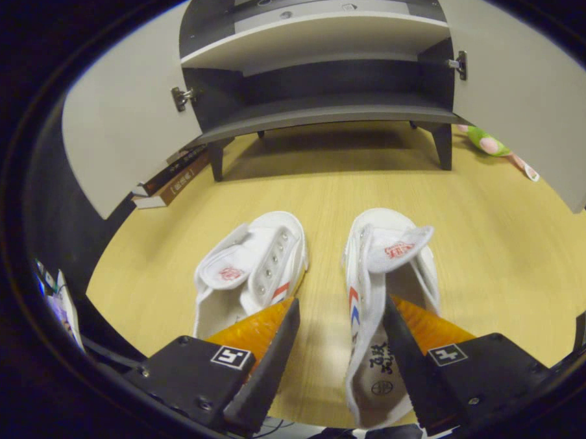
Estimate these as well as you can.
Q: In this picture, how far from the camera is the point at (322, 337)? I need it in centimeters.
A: Close to 16.3 centimeters.
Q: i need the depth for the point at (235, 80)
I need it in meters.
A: About 0.431 meters.
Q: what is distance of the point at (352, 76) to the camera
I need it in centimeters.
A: That's 41.6 centimeters.
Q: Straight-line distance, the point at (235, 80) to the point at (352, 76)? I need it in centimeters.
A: 31.6 centimeters
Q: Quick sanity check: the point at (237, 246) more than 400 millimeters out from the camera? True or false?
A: false
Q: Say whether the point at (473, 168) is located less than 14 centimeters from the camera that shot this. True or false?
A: false
